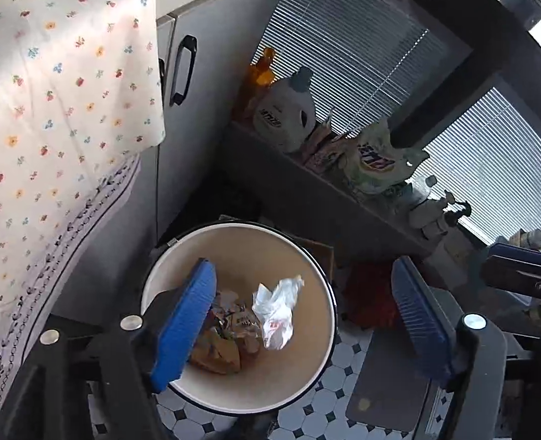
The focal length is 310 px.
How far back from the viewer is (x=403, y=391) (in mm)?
1085

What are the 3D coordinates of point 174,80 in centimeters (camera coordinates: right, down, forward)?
(-13.3, -18.1, 36.6)

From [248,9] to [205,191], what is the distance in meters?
0.743

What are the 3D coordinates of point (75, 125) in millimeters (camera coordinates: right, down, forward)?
(-154, -67, 197)

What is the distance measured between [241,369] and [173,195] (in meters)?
0.462

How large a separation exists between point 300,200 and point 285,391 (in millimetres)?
718

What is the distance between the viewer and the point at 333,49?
670 mm

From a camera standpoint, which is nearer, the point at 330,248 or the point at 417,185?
the point at 330,248

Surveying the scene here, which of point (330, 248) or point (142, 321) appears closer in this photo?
point (142, 321)

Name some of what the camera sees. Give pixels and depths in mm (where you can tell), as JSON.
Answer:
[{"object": "flowered cloth", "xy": [13, 123]}, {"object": "cream waste bin", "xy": [312, 263], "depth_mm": 394}, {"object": "white crumpled tissue", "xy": [277, 310]}]

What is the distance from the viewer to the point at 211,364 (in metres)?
0.497

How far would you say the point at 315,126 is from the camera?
0.802m

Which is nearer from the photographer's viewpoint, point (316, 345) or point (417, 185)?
point (316, 345)

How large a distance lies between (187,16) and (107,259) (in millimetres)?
452

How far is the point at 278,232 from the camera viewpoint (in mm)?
394

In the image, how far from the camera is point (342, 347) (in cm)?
109.5

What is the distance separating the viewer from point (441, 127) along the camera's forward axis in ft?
2.300

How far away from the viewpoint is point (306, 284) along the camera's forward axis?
1.349 ft
